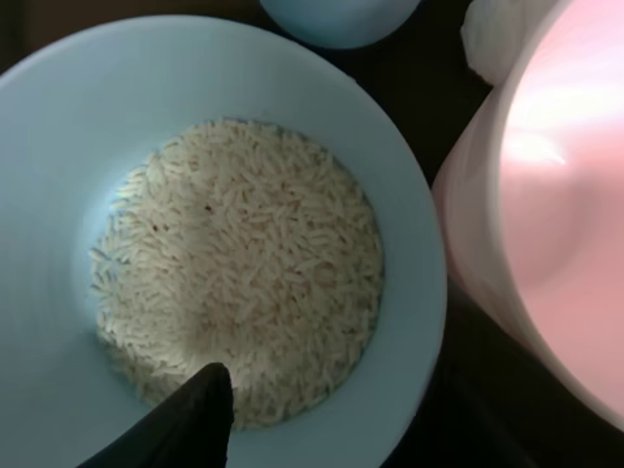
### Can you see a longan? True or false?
false

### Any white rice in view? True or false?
true

